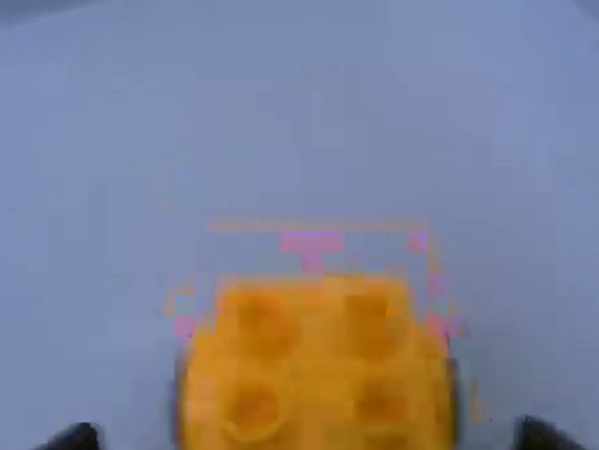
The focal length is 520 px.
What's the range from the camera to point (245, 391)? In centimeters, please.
Roughly 8.9 cm

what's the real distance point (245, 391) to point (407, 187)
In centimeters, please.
Roughly 10.0 cm

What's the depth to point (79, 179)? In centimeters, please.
Roughly 17.5 cm

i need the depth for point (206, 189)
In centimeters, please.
Roughly 17.1 cm

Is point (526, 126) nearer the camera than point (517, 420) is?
No

